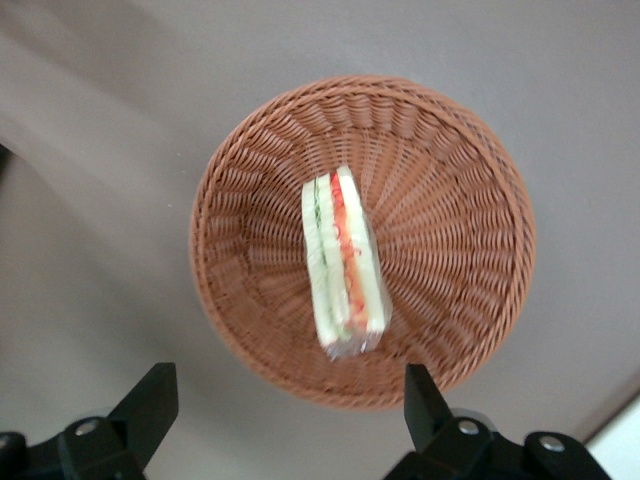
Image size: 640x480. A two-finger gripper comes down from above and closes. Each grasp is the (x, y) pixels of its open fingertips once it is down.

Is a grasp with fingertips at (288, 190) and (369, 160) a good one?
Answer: No

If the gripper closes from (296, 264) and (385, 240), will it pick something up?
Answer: Yes

